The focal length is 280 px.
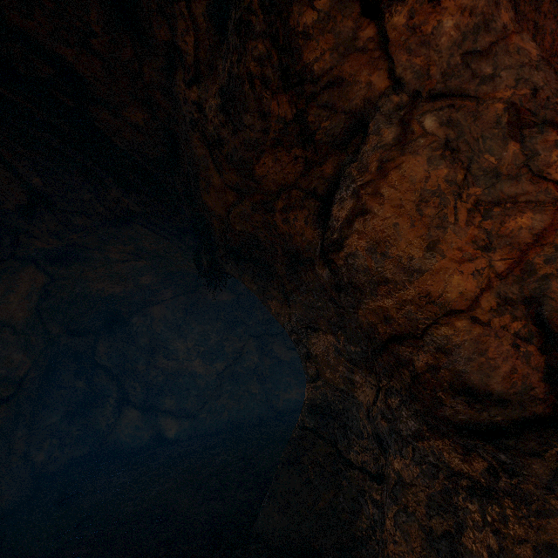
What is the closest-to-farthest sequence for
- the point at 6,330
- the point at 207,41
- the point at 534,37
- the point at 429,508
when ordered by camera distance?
the point at 429,508 < the point at 207,41 < the point at 534,37 < the point at 6,330

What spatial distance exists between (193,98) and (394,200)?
1.94 metres

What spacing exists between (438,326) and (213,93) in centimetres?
228

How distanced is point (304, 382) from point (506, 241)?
853 cm

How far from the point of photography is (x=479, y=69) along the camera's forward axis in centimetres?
151

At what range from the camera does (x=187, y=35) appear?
82.6 inches

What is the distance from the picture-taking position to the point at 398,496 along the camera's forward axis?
2.04 meters

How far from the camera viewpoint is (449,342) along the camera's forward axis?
146cm

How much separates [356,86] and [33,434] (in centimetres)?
961

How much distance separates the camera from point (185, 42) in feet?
7.02

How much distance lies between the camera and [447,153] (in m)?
1.51

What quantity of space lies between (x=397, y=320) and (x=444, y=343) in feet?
0.91

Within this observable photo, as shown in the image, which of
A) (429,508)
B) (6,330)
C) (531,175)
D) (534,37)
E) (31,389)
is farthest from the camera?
(31,389)

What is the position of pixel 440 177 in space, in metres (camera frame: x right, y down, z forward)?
(0.87, -0.54, 1.50)

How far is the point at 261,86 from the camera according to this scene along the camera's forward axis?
172 cm

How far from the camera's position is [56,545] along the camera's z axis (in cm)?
378

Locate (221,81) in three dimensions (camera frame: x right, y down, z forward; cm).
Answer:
(-43, -145, 205)

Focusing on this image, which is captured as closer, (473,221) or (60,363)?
(473,221)

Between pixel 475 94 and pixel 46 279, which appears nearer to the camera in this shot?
pixel 475 94

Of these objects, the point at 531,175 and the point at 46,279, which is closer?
the point at 531,175

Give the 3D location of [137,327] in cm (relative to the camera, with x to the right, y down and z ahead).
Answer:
(-407, 139, 801)

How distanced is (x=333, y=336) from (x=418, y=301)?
6.17ft

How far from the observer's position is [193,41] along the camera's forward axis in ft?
6.91
